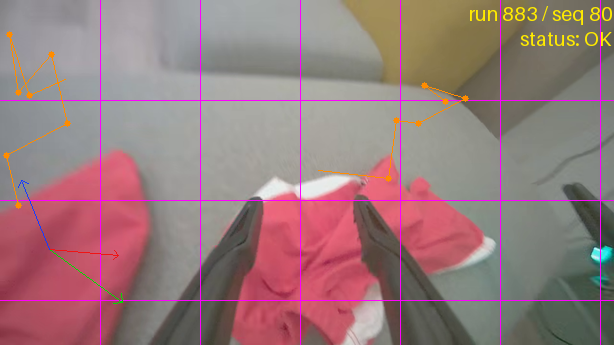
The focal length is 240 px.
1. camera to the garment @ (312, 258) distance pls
0.19 meters.
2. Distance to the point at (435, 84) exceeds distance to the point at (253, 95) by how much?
0.42 meters.
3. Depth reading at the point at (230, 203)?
0.23 meters.
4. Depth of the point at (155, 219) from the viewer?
0.19 meters.
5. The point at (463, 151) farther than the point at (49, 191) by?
0.31 meters.
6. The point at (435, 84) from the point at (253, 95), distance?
0.68 meters.
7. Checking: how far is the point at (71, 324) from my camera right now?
0.12 meters.
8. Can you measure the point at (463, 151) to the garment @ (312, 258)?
0.44 meters.
